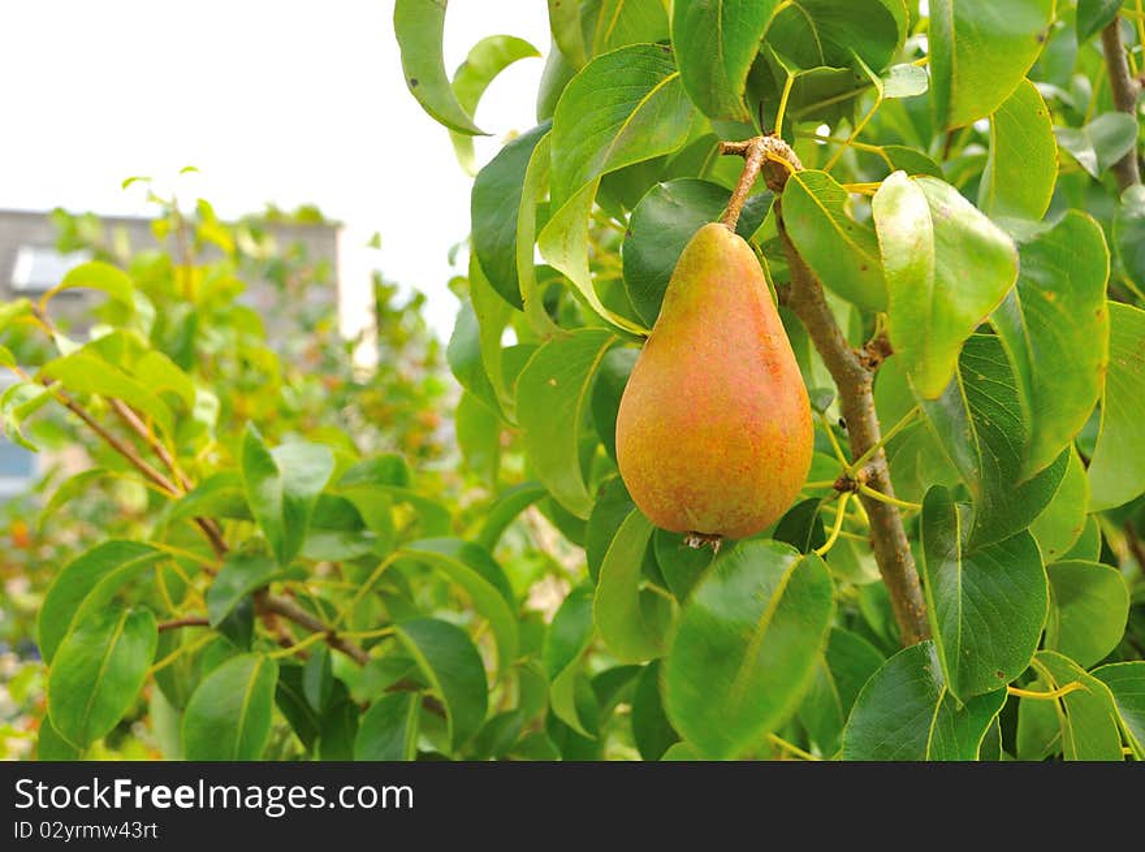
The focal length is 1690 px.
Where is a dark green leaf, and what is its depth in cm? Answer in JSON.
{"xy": [1058, 333], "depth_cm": 53.8}
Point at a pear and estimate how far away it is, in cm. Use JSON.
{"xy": [716, 399], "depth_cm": 54.3}
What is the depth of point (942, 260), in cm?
51.0
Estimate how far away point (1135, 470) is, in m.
0.607
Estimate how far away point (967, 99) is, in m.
0.571
